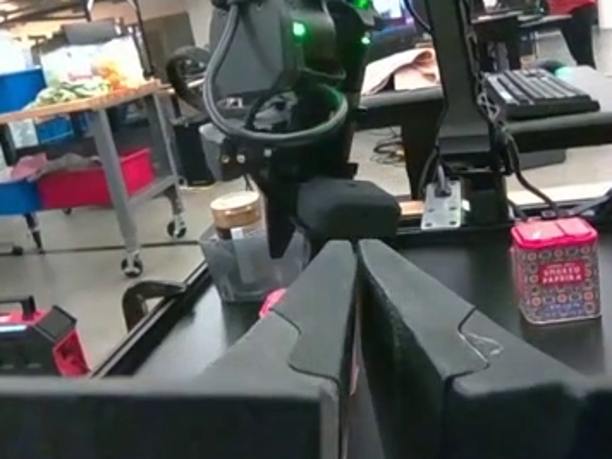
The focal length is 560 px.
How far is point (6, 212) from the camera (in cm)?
331.9
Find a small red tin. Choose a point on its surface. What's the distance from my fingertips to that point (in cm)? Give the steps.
Where the fingertips would meet: pixel (356, 262), depth ≈ 11.0 cm
Small red tin: pixel (552, 253), depth ≈ 48.3 cm
Ahead = object depth - fingertip depth = 48.3 - 11.0 = 37.3 cm
Right of the fingertips ≈ 20.6 cm
Down from the fingertips ≈ 5.8 cm
Distance = √(ahead² + right² + down²) = √(37.3² + 20.6² + 5.8²) = 43.0 cm
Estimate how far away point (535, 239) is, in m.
0.49
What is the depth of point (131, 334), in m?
0.59
